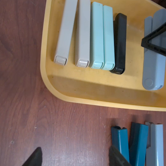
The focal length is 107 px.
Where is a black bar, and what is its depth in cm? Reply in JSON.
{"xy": [120, 43], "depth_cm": 25.9}
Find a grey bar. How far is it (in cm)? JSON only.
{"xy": [153, 69], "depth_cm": 21.1}
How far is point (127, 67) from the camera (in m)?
0.304
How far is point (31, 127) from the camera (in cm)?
21.0
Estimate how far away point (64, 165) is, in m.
0.222
